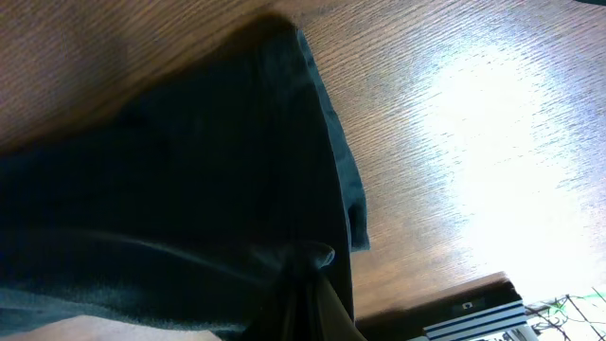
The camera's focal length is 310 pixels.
Tell me the distance between the camera and the spot at pixel [98, 240].
A) 235mm
B) 465mm
A
For this image, is the spot at pixel [519, 267] less than 200mm away from the camera?
A) No
B) Yes
A
what depth is the spot at pixel [285, 58] at
A) 168mm
B) 79mm
A
Can you tell how far the spot at pixel [49, 31] is from the camera?
A) 76mm
B) 163mm
C) 751mm
D) 350mm
B
how far away is the spot at pixel [75, 103] from the camera in this shot
A) 132mm
B) 187mm
B
